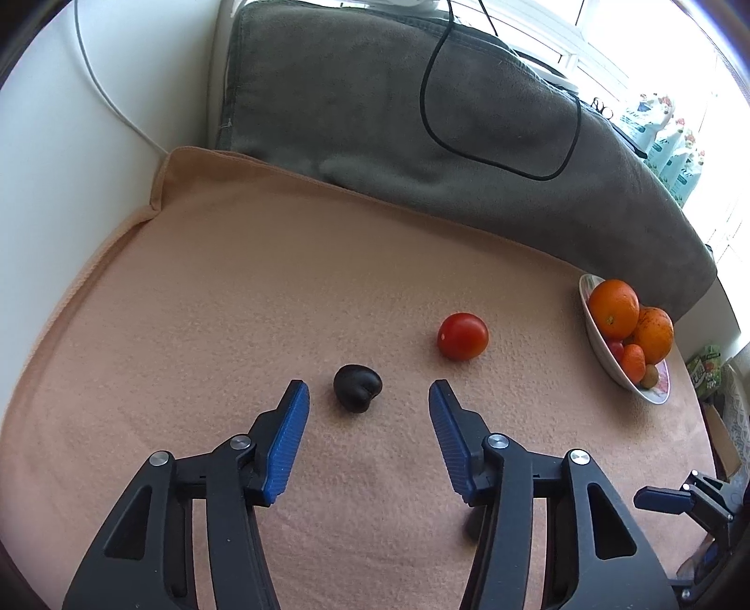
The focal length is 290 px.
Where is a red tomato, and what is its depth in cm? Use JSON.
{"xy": [462, 336], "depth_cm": 16.8}
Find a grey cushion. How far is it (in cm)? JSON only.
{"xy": [375, 103], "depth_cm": 20.3}
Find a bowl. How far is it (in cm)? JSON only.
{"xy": [595, 338], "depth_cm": 20.7}
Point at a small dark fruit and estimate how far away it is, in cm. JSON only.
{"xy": [357, 388], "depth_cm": 13.3}
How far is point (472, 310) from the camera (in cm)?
21.2
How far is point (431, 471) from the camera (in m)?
0.13
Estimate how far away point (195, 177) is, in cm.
20.5
